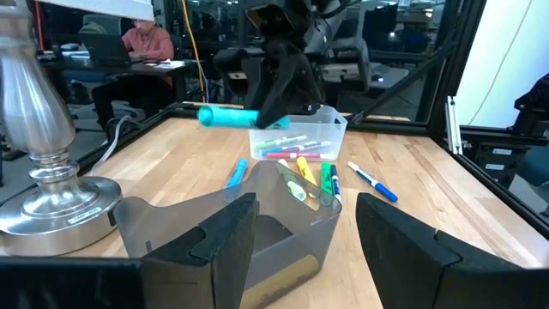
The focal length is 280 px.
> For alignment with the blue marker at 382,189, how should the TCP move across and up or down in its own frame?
You'd move 16.1cm right and 14.9cm down.
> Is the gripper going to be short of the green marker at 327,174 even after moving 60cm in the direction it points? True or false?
False.
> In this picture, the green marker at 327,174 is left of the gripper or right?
Right!
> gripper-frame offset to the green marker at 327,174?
Move 7.8cm right, 14.3cm down and 35.7cm forward.
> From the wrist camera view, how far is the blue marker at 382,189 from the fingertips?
Around 38.2cm, I'd say.
